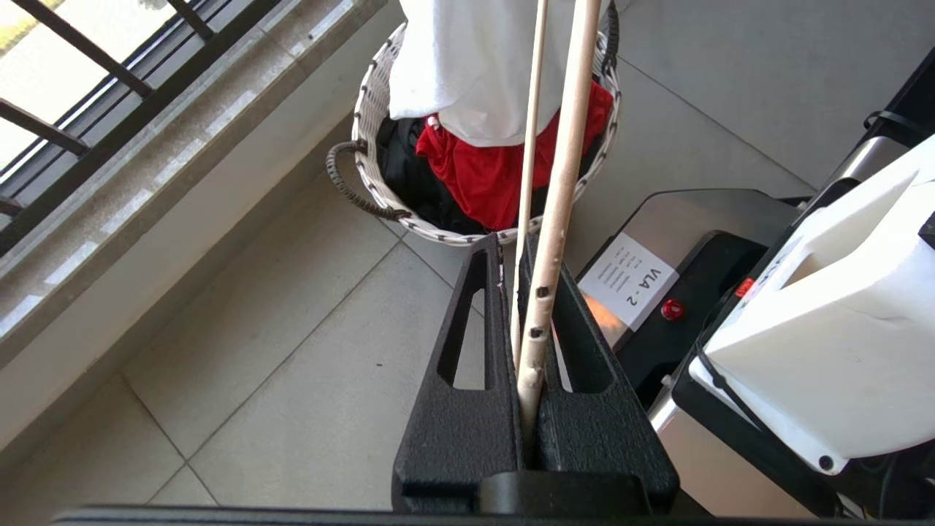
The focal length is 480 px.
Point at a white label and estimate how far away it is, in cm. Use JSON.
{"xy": [635, 280], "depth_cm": 67.7}
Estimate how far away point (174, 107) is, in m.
0.80
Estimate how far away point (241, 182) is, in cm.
91.0
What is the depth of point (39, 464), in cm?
98.8
